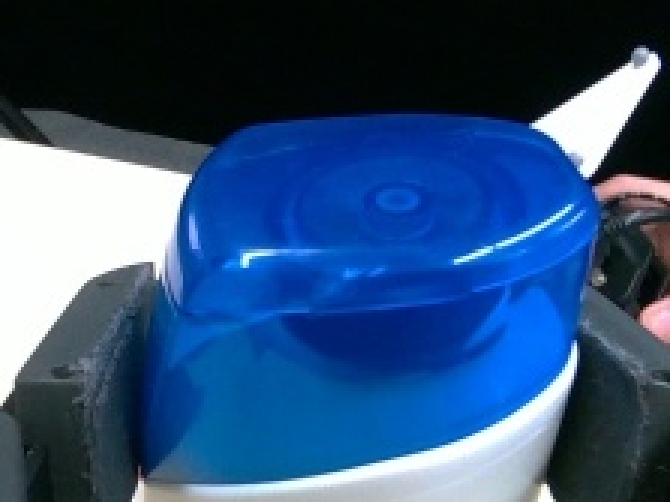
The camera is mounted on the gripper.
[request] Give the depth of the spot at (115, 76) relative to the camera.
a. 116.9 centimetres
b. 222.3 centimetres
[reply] a.
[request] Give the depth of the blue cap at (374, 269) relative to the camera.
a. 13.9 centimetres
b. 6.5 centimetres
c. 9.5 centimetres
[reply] b.
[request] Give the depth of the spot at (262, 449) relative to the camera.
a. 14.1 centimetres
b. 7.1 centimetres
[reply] b.
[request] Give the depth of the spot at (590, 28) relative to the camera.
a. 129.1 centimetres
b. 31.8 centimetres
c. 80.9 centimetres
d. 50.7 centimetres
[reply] c.
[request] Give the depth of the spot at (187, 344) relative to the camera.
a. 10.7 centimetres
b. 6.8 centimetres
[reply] b.
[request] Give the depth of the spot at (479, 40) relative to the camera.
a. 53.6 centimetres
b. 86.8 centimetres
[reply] b.
